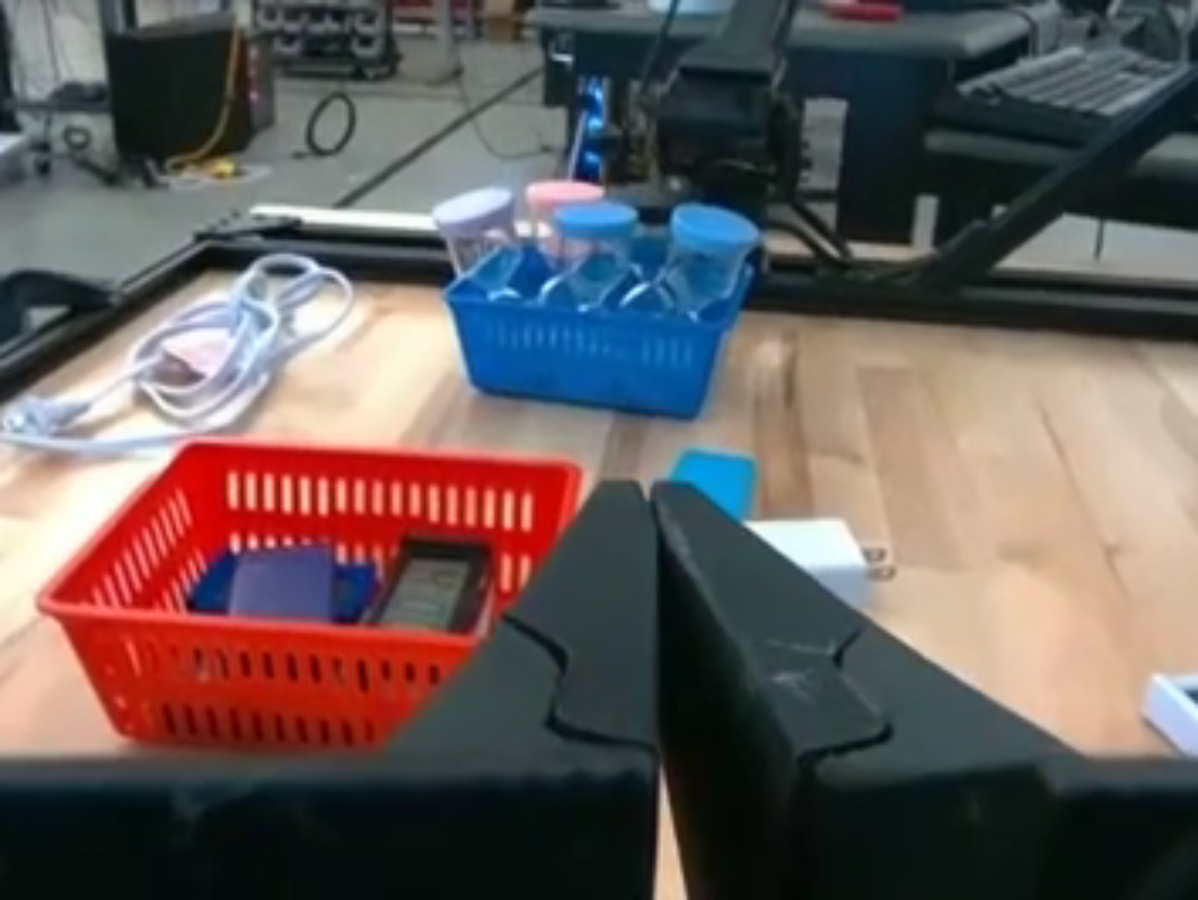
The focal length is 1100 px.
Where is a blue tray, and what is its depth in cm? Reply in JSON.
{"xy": [620, 360], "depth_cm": 56.9}
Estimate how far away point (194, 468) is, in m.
0.41
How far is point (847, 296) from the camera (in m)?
0.72
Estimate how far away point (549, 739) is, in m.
0.06
